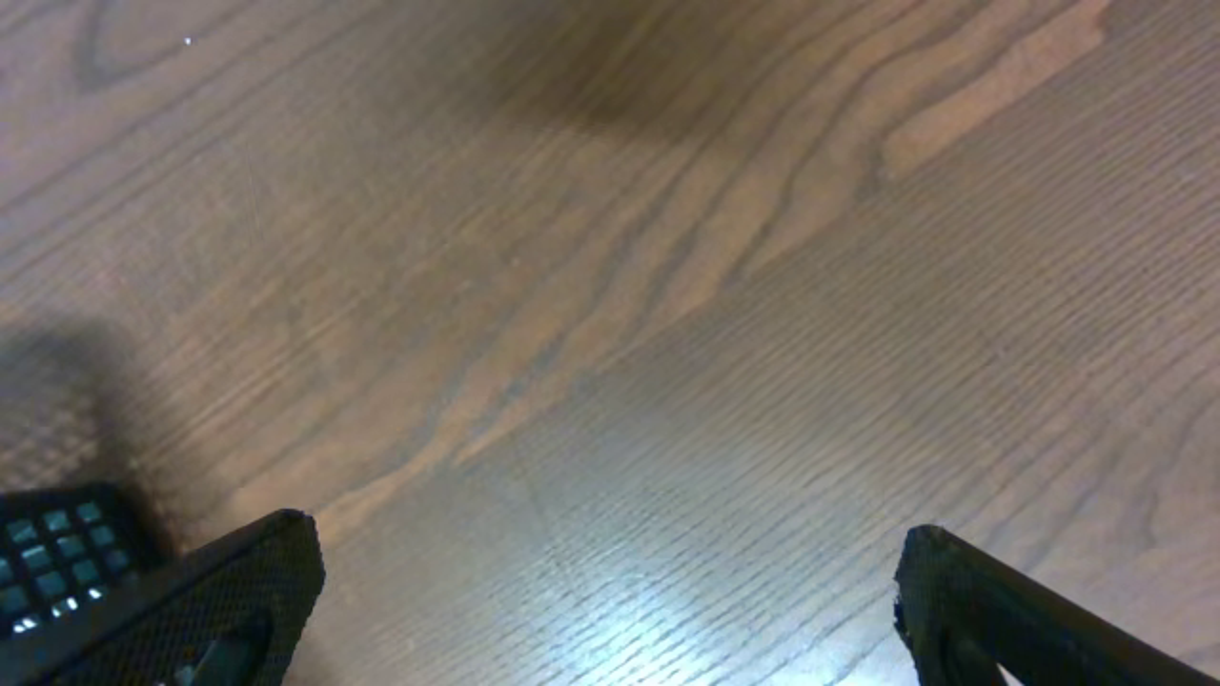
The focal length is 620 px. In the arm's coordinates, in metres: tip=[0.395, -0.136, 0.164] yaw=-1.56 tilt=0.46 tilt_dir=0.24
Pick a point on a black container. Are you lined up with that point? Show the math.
Black container: pixel (46, 544)
Spot straight below the gripper: (650, 430)
Gap right in the image ≈ -0.250 m
Gap up in the image ≈ -0.049 m
Image right, in the arm's axes = (cos(yaw), sin(yaw)) = (cos(-1.56), sin(-1.56)) = (0.011, -1.000)
Image up, in the arm's axes = (-sin(yaw), cos(yaw)) = (1.000, 0.011)
Move = gap right × image right + gap up × image up = -0.250 × (0.011, -1.000) + (-0.049) × (1.000, 0.011) = (-0.052, 0.249) m
New position = tip + move = (0.395, -0.136) + (-0.052, 0.249) = (0.343, 0.113) m
Distance to move = √((-0.052)² + 0.249²) = 0.254 m
Lined up (within 0.02 m)? 0.254 ≥ 0.02, so no
